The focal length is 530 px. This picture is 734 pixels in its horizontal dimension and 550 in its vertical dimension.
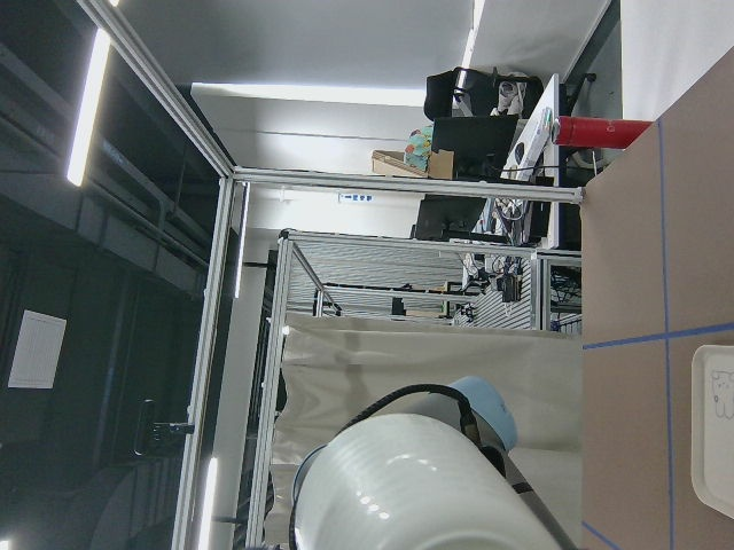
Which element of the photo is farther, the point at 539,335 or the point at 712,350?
the point at 539,335

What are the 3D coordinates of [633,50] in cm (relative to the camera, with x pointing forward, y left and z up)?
(132.3, -66.3, 55.7)

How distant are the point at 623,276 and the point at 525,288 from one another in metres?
0.910

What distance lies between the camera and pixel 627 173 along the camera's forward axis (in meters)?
1.089

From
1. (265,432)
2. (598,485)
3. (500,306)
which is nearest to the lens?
(598,485)

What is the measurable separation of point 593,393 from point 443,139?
4.124 feet

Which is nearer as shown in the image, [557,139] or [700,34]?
[700,34]

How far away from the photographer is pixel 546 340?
181.1 cm

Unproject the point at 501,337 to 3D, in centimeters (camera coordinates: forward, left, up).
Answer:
(182.8, -46.0, -22.1)

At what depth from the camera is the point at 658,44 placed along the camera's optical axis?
1.191m

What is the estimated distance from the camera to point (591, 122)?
1.183m

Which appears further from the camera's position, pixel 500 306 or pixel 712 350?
pixel 500 306

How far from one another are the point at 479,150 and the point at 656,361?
141.4cm

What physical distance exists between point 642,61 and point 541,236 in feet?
2.762

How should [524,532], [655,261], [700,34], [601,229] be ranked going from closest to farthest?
1. [524,532]
2. [655,261]
3. [700,34]
4. [601,229]

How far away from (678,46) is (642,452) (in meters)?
0.827

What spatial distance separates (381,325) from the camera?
189.1 centimetres

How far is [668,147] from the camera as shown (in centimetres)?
93.0

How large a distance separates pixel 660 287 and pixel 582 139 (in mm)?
420

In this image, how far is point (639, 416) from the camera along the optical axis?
3.177ft

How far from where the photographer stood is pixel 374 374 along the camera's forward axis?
1.850m

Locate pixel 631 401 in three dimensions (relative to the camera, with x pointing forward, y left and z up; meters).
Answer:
(1.004, -0.498, -0.243)

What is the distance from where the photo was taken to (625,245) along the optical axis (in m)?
1.072
